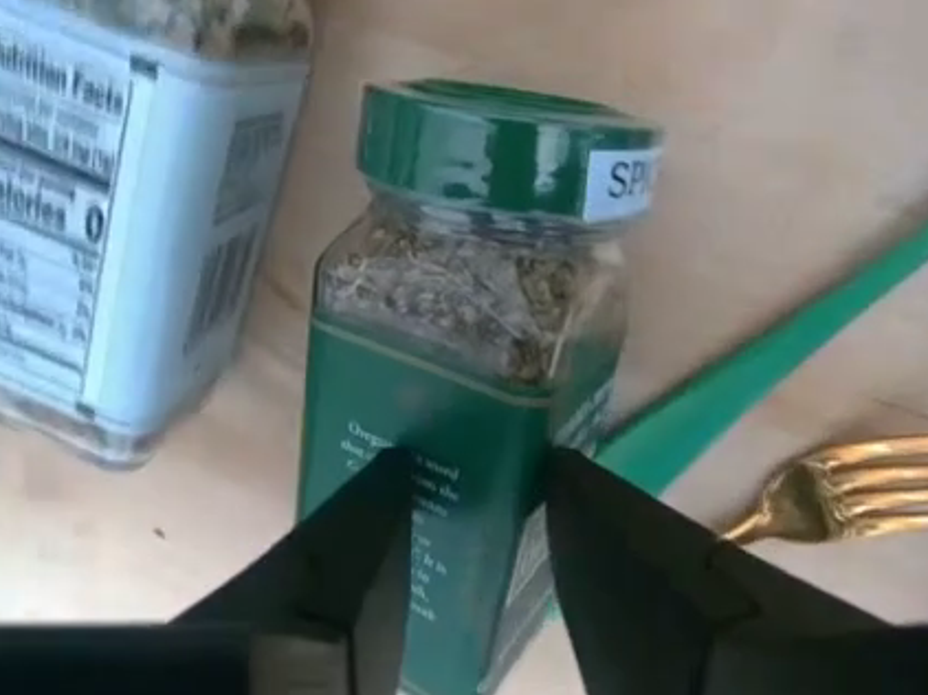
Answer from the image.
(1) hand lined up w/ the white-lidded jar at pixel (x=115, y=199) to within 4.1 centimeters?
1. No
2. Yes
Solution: 1
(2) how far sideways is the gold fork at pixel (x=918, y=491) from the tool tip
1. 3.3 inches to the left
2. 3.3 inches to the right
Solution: 2
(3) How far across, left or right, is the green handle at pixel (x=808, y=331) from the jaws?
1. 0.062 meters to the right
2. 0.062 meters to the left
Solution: 1
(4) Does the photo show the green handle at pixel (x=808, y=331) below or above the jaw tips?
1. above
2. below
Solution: 1
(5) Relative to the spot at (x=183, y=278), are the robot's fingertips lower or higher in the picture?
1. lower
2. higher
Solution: 1
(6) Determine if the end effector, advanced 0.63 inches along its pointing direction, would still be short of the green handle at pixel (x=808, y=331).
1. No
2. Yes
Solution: 2
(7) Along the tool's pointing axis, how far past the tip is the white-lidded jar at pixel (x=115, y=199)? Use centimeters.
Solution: 0.7 centimeters
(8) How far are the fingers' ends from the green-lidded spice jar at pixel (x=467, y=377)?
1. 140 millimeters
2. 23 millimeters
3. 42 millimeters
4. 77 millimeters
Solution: 2
